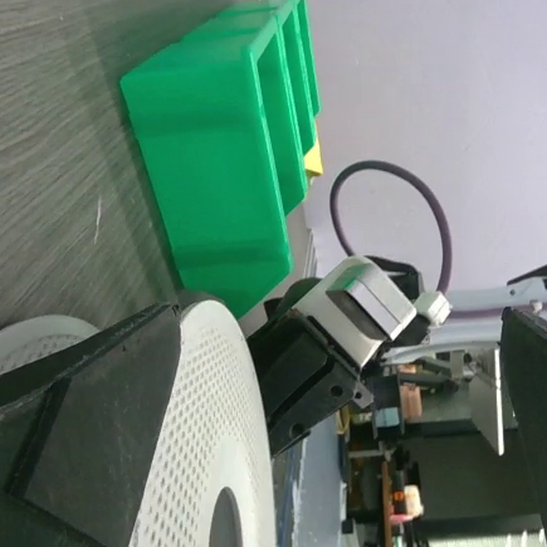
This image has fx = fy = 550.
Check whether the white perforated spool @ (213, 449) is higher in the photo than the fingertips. no
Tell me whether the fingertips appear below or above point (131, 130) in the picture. below
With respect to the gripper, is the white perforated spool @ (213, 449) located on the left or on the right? left
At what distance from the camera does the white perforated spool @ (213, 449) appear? ~20 cm
